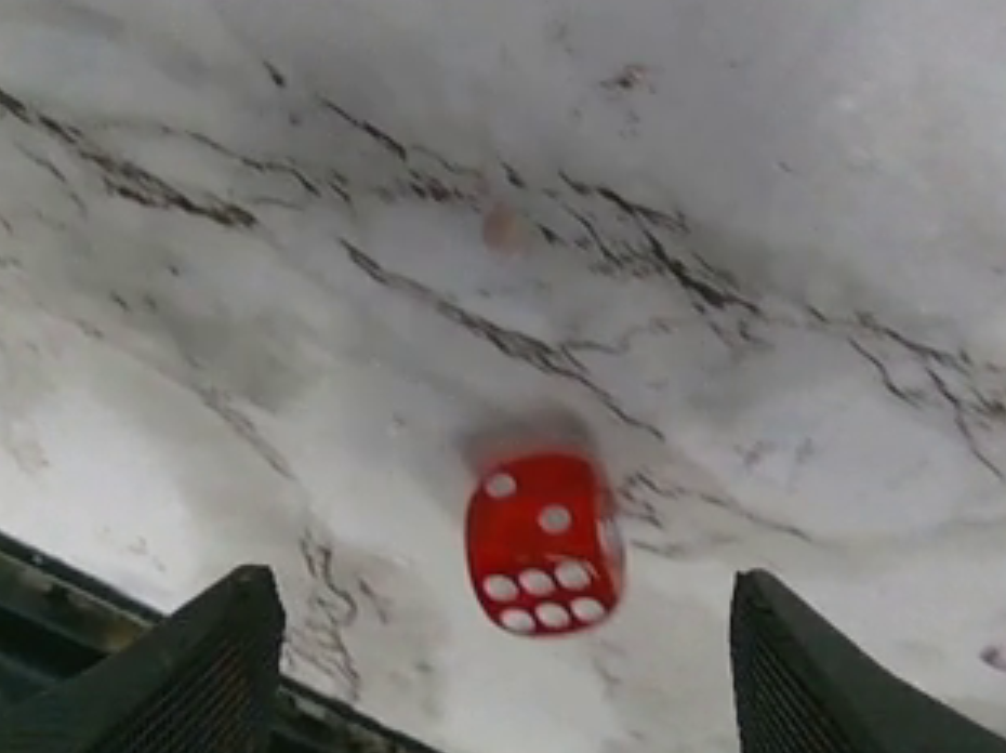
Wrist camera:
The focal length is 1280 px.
Can you estimate how wide the red die actually is? In centimetres, please. Roughly is fine.
2
What's the distance to the red die from the camera position? In centimetres, please. Roughly is fine.
16
